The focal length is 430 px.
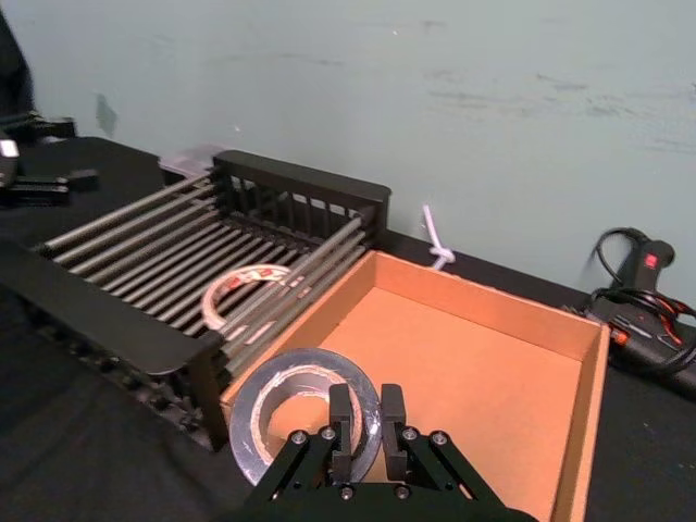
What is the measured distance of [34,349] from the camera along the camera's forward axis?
352mm

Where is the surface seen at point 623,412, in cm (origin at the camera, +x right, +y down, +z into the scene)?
(19.1, 10.2, 29.7)

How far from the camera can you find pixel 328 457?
150mm

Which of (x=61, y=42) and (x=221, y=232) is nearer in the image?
(x=221, y=232)

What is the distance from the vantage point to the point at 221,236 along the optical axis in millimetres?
486

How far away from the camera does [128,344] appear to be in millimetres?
234

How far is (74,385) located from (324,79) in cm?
38.3

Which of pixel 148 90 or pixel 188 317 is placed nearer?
pixel 188 317

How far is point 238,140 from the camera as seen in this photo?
606 mm

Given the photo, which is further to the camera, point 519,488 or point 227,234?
point 227,234

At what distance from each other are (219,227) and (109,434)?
267 millimetres

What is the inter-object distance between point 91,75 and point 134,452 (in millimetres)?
726

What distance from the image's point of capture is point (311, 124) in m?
0.518

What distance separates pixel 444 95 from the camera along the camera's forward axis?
1.344 feet

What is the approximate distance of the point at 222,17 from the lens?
20.47 inches

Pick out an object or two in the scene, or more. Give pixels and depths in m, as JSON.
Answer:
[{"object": "silver tape", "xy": [303, 418], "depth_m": 0.295}]

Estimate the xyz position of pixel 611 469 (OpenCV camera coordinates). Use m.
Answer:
(0.162, 0.125, 0.263)

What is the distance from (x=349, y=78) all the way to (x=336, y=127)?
58mm
